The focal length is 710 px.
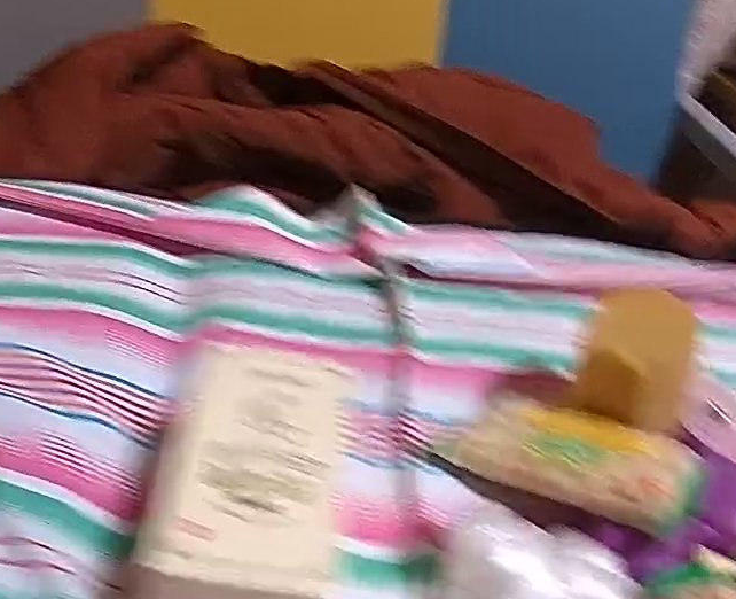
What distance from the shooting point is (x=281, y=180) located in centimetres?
53.4

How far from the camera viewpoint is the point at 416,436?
0.295 m

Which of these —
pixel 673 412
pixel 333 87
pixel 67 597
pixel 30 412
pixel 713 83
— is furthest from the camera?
pixel 713 83

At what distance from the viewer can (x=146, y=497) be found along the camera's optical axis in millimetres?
259

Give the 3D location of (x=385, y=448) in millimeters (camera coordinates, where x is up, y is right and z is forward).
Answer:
(-61, 8, 287)

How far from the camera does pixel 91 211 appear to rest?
0.391m

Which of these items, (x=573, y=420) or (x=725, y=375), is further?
(x=725, y=375)

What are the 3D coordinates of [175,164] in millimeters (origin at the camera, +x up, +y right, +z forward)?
(107, -145, 525)

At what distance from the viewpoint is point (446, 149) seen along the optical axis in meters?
0.552

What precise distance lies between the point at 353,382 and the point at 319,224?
5.14 inches

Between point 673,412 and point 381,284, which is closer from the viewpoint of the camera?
point 673,412

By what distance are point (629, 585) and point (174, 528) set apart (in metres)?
0.154

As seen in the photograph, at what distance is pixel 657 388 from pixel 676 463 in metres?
0.035

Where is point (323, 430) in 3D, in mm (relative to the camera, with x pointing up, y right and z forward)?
(-42, -14, 220)

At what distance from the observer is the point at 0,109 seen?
0.525 metres

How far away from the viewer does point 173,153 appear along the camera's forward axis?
521 mm

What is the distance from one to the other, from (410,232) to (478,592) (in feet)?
0.767

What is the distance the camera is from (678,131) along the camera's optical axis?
3.241ft

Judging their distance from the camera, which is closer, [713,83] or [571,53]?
[571,53]

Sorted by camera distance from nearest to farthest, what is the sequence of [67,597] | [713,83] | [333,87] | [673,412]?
[67,597] → [673,412] → [333,87] → [713,83]

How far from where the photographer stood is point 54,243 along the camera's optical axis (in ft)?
1.233

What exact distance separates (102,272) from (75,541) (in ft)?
0.568

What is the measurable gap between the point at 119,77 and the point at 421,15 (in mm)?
485
